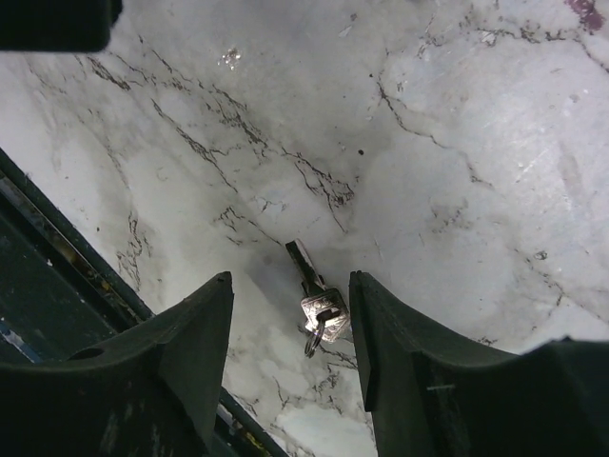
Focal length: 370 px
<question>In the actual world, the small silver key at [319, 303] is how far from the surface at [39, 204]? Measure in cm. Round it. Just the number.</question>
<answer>14</answer>
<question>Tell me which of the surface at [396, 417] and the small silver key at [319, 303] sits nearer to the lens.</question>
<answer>surface at [396, 417]</answer>
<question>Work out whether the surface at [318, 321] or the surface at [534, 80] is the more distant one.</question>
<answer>surface at [318, 321]</answer>
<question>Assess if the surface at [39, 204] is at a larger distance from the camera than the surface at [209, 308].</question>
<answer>Yep.</answer>
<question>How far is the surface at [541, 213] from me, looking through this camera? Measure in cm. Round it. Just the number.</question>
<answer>13</answer>
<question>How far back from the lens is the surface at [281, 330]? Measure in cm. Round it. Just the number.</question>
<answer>17</answer>
